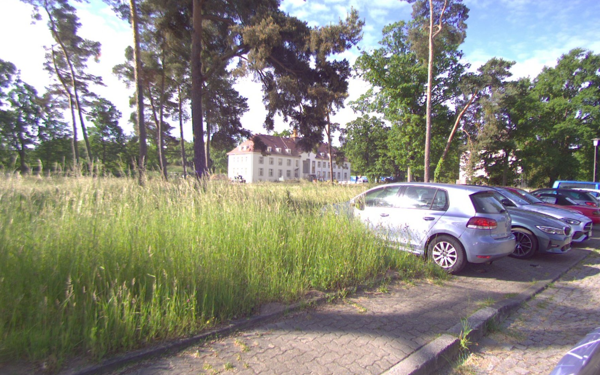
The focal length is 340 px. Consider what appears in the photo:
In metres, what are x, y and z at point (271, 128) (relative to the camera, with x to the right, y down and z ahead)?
(-1.17, -2.37, 14.22)

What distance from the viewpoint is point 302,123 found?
36.1 ft

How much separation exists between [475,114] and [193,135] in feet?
164

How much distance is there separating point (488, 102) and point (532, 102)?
1260 centimetres

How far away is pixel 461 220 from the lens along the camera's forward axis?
551 centimetres

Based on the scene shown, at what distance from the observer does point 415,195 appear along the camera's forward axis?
6.50 m

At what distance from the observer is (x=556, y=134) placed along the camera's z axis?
61999 mm

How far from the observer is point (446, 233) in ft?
18.9

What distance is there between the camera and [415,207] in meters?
6.10

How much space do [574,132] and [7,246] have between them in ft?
247

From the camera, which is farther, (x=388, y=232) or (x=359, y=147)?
(x=359, y=147)

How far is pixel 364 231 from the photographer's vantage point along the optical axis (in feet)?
18.0

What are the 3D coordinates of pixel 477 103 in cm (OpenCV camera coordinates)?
(2691, -1224, 5084)

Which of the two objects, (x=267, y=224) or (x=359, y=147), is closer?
(x=267, y=224)

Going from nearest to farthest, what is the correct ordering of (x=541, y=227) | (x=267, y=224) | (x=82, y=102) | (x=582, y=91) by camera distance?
(x=267, y=224), (x=541, y=227), (x=82, y=102), (x=582, y=91)

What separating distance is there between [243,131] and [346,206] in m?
7.44

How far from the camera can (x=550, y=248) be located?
6.76 meters

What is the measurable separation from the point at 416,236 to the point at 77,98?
141 feet

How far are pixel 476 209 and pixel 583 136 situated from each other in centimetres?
6980

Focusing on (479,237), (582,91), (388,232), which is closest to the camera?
(479,237)

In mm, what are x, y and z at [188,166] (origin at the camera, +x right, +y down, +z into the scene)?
(-24054, -4303, 74003)

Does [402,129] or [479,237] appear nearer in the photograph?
[479,237]

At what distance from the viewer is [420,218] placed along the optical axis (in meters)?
5.36
